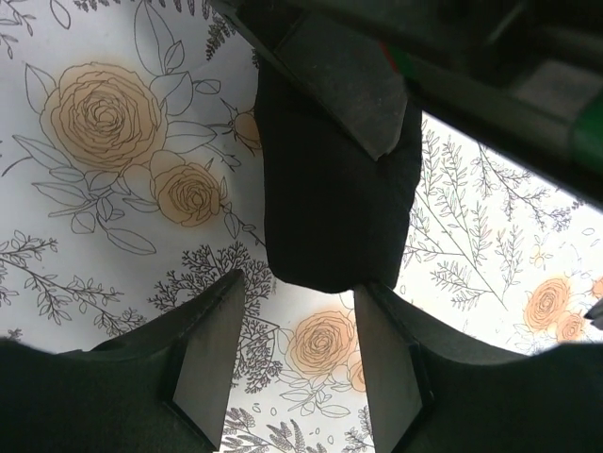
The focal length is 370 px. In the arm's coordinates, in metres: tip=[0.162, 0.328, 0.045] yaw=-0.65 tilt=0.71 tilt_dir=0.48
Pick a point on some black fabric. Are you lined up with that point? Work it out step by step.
Black fabric: at (337, 205)
Going straight down, the gripper lands at: (297, 277)
Gap right in the image ≈ 0.013 m
Gap up in the image ≈ 0.030 m
Image right, in the arm's axes = (cos(yaw), sin(yaw)) = (cos(-0.65), sin(-0.65)) = (0.796, -0.605)
Image up, in the arm's axes = (-sin(yaw), cos(yaw)) = (0.605, 0.796)
Move = gap right × image right + gap up × image up = 0.013 × (0.796, -0.605) + 0.030 × (0.605, 0.796) = (0.028, 0.016) m
Target = tip + move = (0.162, 0.328) + (0.028, 0.016) = (0.190, 0.344) m
Distance to move = √(0.028² + 0.016²) = 0.032 m
Lined up (within 0.02 m)? 0.032 ≥ 0.02, so no
